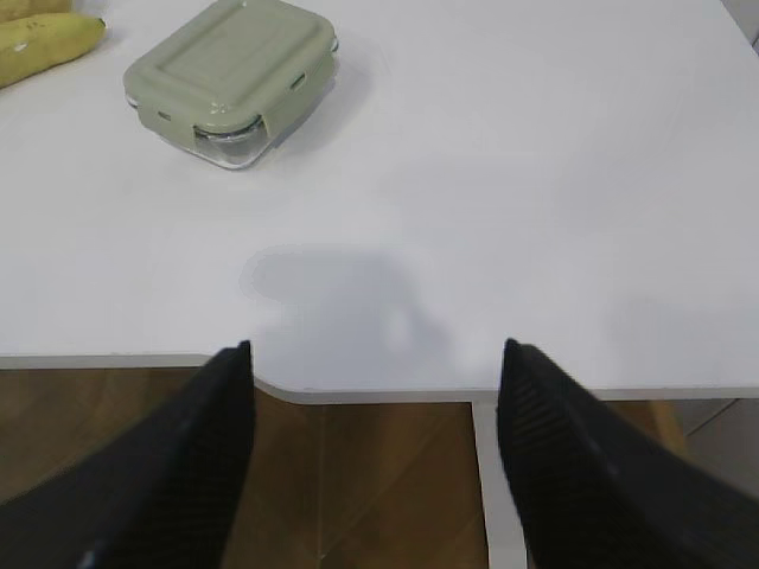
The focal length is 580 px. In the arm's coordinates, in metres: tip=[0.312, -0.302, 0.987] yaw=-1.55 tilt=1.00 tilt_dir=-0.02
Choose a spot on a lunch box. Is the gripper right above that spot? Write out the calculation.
Lunch box: pixel (229, 80)
Spot straight below the gripper: (346, 531)
Gap right in the picture ≈ -0.081 m
Gap up in the picture ≈ 0.265 m
Picture right, in the arm's axes = (cos(yaw), sin(yaw)) = (cos(-1.55), sin(-1.55)) = (0.021, -1.000)
Picture up, in the arm's axes = (-sin(yaw), cos(yaw)) = (1.000, 0.021)
Move = gap right * picture right + gap up * picture up = -0.081 * (0.021, -1.000) + 0.265 * (1.000, 0.021) = (0.263, 0.087) m
New position = tip + move = (0.312, -0.302) + (0.263, 0.087) = (0.575, -0.215) m
Length of the move = sqrt(0.263^2 + 0.087^2) = 0.277 m
Lined up (within 0.02 m)? 0.277 >= 0.02, so no
